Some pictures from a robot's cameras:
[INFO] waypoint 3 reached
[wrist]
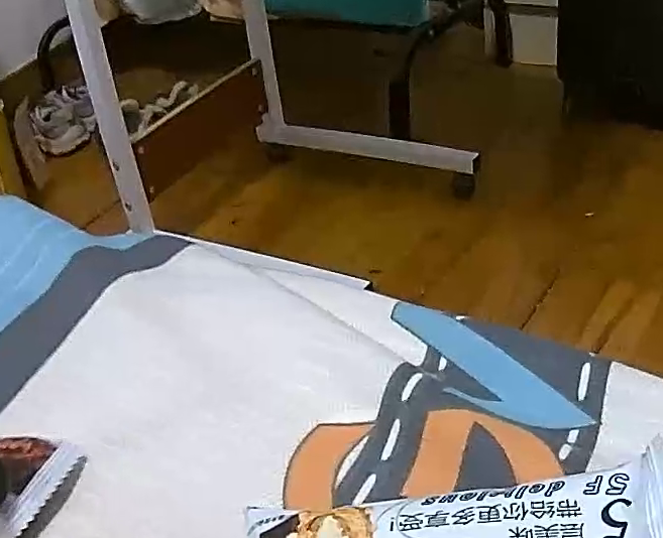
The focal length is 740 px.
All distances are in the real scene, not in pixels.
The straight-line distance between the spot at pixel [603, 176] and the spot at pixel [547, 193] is 10.6 centimetres.
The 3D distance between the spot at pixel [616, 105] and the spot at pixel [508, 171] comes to 26.6 centimetres.
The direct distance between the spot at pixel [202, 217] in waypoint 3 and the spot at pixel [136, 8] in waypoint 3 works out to 64.6 centimetres.
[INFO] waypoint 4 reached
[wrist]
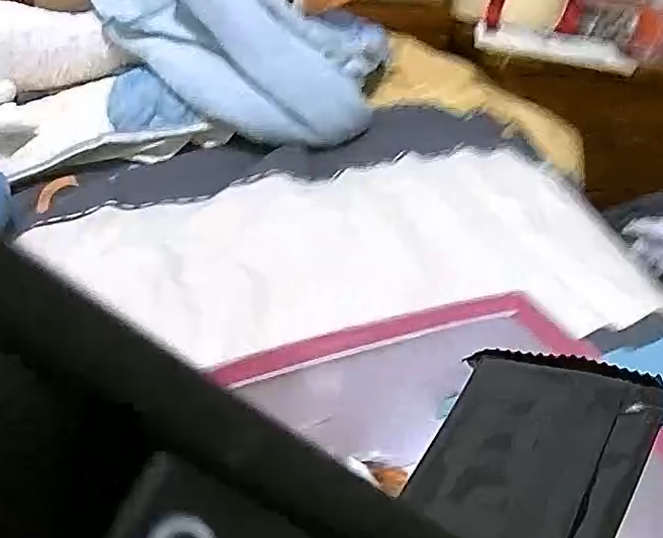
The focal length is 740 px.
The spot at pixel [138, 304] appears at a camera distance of 57.4 centimetres.
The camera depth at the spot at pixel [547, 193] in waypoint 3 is 107.6 centimetres.
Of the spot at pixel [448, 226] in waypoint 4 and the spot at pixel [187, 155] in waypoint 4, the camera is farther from the spot at pixel [187, 155] in waypoint 4.
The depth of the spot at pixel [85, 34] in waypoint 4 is 82.9 centimetres.
